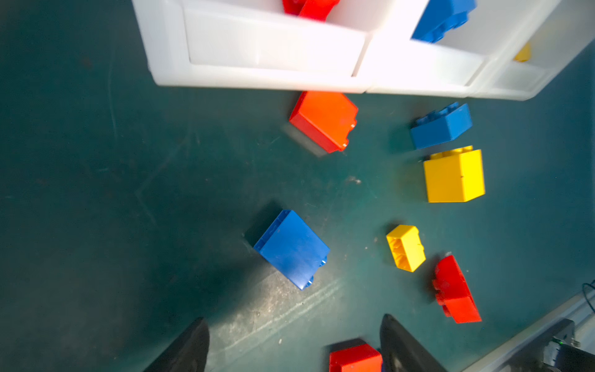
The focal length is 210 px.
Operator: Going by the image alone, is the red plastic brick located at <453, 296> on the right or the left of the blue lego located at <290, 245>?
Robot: right
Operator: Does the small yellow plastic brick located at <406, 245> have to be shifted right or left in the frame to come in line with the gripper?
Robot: left
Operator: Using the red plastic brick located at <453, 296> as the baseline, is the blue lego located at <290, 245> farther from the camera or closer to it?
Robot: closer
